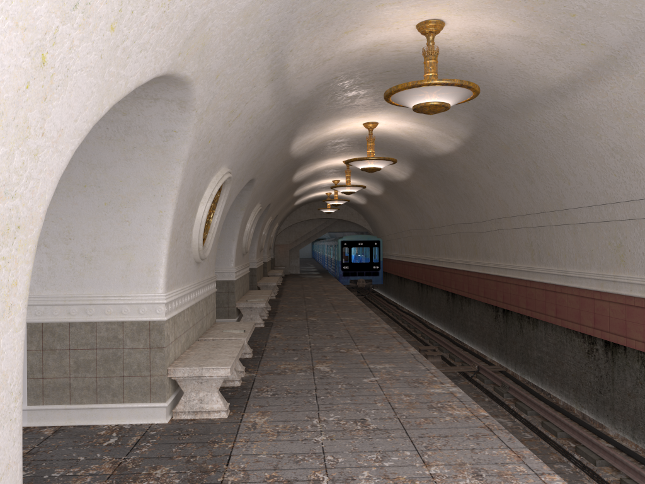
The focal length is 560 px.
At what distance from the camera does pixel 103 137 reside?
15.5 ft

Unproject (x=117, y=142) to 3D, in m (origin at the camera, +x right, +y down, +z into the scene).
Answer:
(-1.75, -0.85, 4.78)

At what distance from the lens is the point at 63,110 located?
252cm

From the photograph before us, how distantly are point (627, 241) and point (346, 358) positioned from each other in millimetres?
4096

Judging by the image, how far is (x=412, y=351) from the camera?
8701mm

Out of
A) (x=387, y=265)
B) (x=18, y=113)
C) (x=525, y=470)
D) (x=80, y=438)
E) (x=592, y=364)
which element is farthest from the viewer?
(x=387, y=265)

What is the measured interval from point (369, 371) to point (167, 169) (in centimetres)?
388

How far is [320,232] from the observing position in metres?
32.5

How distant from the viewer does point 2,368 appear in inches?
94.9

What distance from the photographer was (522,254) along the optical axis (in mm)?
10648

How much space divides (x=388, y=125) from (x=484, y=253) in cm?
400

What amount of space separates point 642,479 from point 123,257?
5.90 meters

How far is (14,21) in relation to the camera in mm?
1944

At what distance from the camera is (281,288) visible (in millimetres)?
21557

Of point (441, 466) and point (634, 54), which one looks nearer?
point (441, 466)

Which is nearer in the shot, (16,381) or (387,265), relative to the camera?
(16,381)

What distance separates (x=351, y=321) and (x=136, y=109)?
8.49m

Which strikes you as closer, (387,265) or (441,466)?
(441,466)

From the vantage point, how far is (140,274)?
17.5ft

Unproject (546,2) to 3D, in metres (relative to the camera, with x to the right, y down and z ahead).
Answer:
(2.06, -2.21, 5.15)

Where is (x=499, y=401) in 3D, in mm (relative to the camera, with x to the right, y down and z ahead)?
(3126, 2814, 9884)

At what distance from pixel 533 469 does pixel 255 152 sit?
563 centimetres

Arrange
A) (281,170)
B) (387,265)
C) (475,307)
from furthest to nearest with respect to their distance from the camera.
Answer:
(387,265), (475,307), (281,170)
